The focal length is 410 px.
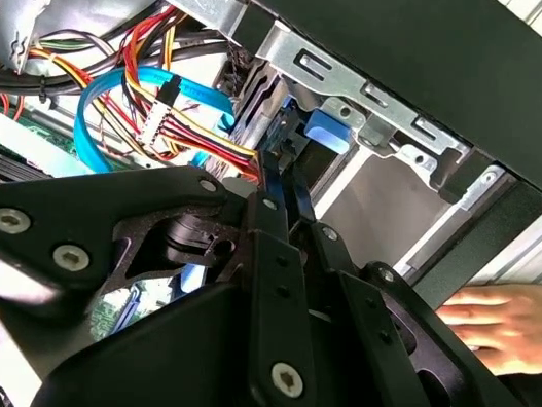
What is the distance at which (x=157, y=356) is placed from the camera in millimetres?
65

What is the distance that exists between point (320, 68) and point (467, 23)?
0.044 meters

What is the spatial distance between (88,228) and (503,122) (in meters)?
0.131

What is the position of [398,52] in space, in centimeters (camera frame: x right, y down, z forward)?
(3.8, -4.5, 12.5)

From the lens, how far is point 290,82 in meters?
0.168

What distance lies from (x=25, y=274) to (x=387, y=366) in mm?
66

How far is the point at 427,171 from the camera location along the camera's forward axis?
0.163 metres

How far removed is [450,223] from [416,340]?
70mm

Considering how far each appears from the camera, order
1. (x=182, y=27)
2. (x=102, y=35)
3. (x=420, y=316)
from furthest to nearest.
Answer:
(x=102, y=35) → (x=182, y=27) → (x=420, y=316)

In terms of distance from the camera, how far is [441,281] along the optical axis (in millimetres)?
170

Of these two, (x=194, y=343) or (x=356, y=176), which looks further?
(x=356, y=176)

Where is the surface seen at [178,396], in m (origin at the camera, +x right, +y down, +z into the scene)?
(-0.014, 0.030, 0.061)

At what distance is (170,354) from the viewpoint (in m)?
0.067

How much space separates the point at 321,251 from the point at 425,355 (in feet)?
0.122

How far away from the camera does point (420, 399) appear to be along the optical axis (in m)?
0.075

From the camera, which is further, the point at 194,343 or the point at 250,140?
the point at 250,140

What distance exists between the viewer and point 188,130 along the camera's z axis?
141 mm

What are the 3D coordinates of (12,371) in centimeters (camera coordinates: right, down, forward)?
(-4.2, 2.8, 6.3)

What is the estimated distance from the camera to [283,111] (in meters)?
0.158

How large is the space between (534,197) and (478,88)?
50 millimetres

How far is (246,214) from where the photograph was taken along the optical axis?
115 mm

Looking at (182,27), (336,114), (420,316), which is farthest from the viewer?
(182,27)

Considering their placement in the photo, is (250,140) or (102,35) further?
(102,35)
